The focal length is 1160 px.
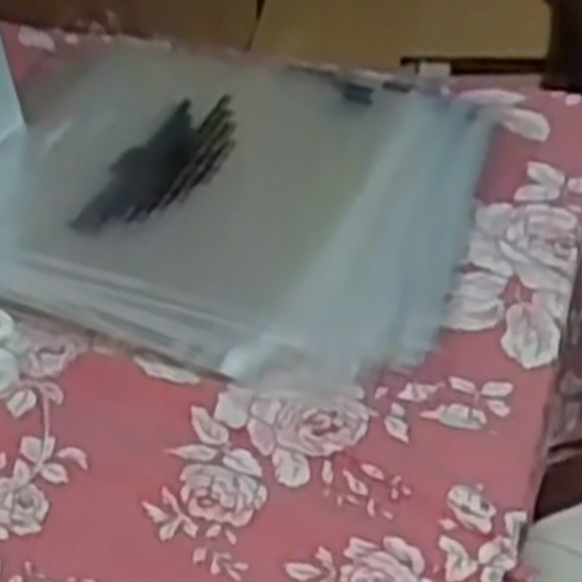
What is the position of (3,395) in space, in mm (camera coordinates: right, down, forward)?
(-127, 46, 503)

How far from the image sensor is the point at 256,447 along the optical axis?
0.475 meters

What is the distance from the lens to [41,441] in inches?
18.79

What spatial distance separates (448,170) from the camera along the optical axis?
0.613m

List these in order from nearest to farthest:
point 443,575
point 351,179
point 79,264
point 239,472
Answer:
point 443,575, point 239,472, point 79,264, point 351,179

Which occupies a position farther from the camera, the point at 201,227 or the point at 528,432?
the point at 201,227

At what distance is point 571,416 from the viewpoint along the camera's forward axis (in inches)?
30.12

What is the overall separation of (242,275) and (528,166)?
0.565 ft

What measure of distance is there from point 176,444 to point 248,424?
0.101 feet

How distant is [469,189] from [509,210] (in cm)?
2.6

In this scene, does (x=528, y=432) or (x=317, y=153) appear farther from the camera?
(x=317, y=153)

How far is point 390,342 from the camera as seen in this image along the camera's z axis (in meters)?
0.517

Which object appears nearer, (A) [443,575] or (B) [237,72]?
(A) [443,575]

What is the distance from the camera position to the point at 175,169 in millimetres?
595

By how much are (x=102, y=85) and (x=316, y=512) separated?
13.32 inches

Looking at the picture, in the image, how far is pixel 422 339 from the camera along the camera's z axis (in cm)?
51.9

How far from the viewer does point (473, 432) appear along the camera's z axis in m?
0.475

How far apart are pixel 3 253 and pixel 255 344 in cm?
13.2

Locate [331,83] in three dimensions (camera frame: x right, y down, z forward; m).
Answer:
(0.022, -0.115, 0.651)

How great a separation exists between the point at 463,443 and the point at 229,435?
0.313ft

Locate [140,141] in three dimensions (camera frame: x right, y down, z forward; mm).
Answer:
(-80, -80, 616)

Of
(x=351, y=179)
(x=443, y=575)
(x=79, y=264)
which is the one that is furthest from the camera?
(x=351, y=179)

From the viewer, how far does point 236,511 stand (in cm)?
44.8
